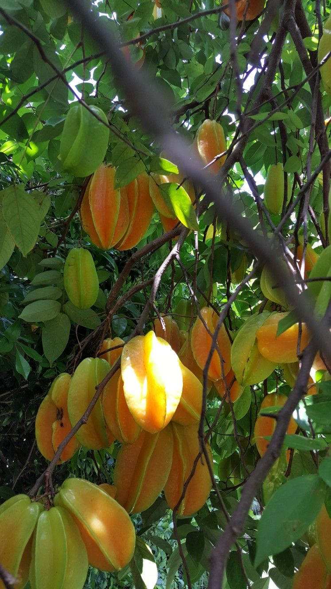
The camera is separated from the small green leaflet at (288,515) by 57.7 centimetres.
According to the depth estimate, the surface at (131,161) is 98.4 centimetres from the camera.
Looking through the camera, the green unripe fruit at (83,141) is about 82.7 centimetres away.
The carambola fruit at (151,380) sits 85.7 centimetres from the camera.
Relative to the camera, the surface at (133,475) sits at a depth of 93.1 centimetres.
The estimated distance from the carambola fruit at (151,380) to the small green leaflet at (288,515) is 30.9 centimetres.
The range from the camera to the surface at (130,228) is 114.8 centimetres.
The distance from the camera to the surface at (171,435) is 94.6 centimetres.
